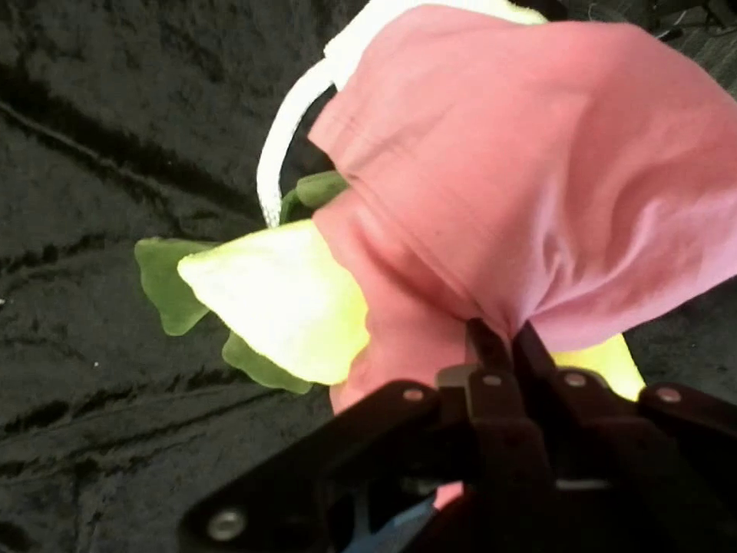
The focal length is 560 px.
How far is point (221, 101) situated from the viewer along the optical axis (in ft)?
1.136

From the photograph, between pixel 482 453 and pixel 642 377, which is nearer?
pixel 482 453

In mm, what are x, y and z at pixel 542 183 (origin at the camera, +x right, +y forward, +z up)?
(50, 160, 27)

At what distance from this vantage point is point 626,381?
14.47 inches

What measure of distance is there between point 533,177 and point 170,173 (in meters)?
0.266

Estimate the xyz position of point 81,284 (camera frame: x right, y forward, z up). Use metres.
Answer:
(-0.190, 0.386, -0.005)

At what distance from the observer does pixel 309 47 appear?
0.334 meters

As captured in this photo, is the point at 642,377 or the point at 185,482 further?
the point at 185,482

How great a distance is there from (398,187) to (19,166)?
11.71 inches

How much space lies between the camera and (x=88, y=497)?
1.421 ft

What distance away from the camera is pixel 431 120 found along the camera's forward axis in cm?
17.8

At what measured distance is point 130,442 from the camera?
41.8 centimetres

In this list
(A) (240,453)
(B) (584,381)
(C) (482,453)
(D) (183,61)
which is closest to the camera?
(C) (482,453)

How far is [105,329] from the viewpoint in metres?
0.393

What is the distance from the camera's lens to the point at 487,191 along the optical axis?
165 mm

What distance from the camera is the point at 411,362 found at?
177 millimetres

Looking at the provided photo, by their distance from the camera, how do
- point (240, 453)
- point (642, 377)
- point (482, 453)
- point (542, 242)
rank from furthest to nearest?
point (240, 453) → point (642, 377) → point (542, 242) → point (482, 453)

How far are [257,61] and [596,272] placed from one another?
254mm

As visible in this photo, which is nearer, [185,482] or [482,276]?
[482,276]

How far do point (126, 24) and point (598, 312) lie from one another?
31.2cm

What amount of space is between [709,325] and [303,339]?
0.305 metres

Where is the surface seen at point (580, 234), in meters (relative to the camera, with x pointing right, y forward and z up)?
(0.062, 0.162, 0.012)

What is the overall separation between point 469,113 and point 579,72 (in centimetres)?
3.5
